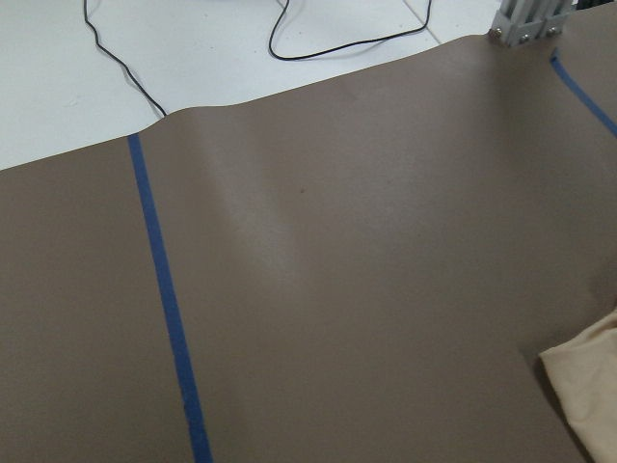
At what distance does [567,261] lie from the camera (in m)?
0.33

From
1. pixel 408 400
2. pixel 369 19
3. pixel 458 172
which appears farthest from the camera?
pixel 369 19

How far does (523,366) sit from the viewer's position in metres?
0.29

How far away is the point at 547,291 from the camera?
0.32m

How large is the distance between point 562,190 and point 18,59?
696mm

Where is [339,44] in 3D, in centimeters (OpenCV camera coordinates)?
(4.3, -26.4, 62.5)

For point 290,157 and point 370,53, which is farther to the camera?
point 370,53

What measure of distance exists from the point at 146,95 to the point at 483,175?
43.2 cm

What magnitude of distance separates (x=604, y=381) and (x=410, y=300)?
129 mm

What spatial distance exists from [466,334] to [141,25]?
62.2 centimetres

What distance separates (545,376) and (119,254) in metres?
0.31

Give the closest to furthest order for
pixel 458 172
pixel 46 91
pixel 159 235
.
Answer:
pixel 159 235 → pixel 458 172 → pixel 46 91

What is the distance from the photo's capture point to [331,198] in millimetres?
361

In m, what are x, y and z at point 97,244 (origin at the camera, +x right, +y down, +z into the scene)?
(-0.162, 0.008, 0.344)

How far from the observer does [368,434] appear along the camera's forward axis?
271 mm

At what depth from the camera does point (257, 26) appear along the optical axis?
647 mm

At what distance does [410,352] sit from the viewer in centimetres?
29.5

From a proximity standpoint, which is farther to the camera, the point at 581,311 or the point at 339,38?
the point at 339,38

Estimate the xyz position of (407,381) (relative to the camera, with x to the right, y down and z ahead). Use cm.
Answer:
(6.3, 9.4, 28.6)

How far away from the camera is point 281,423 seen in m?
0.28

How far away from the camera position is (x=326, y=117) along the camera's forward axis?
1.335 feet

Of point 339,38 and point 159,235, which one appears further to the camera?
point 339,38

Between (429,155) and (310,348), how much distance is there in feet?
0.63
